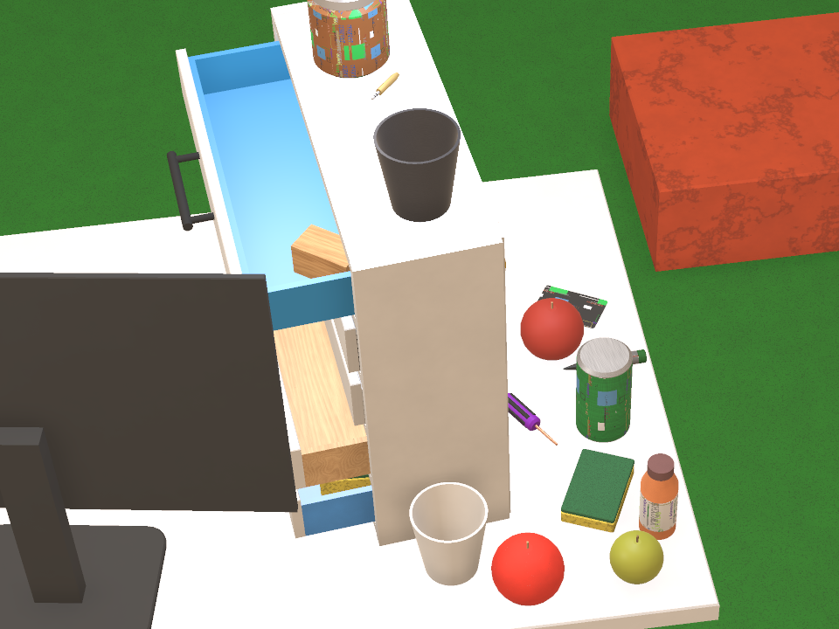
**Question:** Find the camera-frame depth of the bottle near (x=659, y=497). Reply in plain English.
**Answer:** Close to 2.22 meters.

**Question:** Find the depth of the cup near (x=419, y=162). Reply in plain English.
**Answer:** Close to 1.95 meters.

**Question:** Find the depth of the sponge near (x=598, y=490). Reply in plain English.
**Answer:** Close to 2.30 meters.

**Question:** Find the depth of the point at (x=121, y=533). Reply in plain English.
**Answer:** Close to 2.30 meters.

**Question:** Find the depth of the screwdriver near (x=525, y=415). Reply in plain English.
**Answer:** Close to 2.39 meters.

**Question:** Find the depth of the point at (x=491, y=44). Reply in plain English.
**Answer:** Close to 4.29 meters.

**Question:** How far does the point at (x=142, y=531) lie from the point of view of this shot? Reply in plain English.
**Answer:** It's roughly 2.30 meters from the lens.

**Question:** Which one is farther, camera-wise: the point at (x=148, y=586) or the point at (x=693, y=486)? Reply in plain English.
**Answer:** It's the point at (x=693, y=486).

